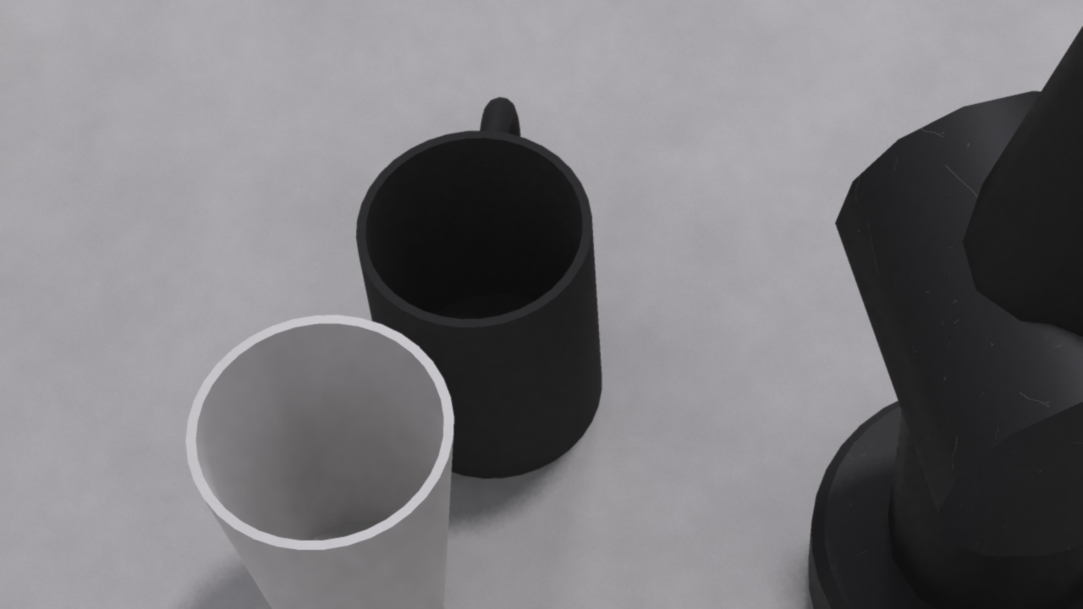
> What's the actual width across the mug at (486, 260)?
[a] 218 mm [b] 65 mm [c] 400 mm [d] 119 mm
[b] 65 mm
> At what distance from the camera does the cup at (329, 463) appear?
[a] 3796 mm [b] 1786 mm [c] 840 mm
[c] 840 mm
